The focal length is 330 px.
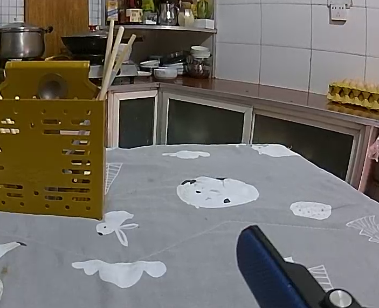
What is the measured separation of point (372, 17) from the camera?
1445 mm

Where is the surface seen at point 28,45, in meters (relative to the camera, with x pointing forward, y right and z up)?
(1.261, -0.679, 0.474)

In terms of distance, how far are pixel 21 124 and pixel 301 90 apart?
1731mm

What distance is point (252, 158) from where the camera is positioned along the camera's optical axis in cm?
57.9

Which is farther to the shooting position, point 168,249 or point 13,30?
point 13,30

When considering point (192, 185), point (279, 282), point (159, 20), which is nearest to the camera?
point (279, 282)

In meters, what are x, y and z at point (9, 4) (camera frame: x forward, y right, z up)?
(1.461, -0.931, 0.816)

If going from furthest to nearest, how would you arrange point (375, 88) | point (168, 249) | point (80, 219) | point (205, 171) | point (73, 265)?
point (375, 88) > point (205, 171) > point (80, 219) > point (168, 249) > point (73, 265)

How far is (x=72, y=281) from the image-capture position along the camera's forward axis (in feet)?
0.791

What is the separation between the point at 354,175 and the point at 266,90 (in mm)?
701

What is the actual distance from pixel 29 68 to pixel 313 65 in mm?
1679

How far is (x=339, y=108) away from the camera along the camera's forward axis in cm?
127.1

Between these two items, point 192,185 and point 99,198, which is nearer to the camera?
point 99,198

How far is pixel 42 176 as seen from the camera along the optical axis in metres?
0.322

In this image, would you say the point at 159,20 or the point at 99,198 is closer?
the point at 99,198

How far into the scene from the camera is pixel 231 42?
202.0 cm

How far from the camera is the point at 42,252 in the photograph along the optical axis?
0.879 ft

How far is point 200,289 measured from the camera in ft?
0.835

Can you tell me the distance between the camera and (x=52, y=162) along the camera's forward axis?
32.0 cm

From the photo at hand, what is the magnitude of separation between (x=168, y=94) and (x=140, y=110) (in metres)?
0.169

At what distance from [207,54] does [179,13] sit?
1.014ft

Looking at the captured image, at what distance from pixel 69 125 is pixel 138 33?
6.169ft

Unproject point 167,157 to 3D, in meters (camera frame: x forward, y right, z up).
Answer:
(0.540, -0.035, -0.006)
